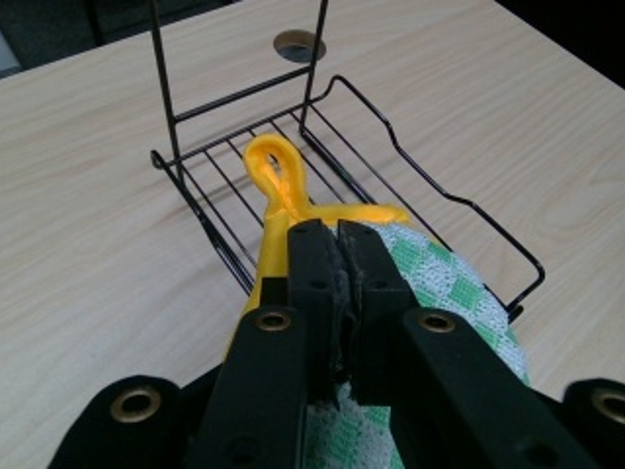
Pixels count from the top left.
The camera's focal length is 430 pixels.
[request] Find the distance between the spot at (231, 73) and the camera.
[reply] 36.1 centimetres or so.
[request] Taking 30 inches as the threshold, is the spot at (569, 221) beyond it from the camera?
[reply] no
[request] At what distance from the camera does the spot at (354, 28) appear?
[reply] It's roughly 42.0 centimetres from the lens.
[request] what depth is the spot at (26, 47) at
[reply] 120.4 centimetres, roughly.
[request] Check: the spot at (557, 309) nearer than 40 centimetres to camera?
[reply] yes
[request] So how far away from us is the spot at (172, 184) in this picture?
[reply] 29.5 centimetres from the camera.
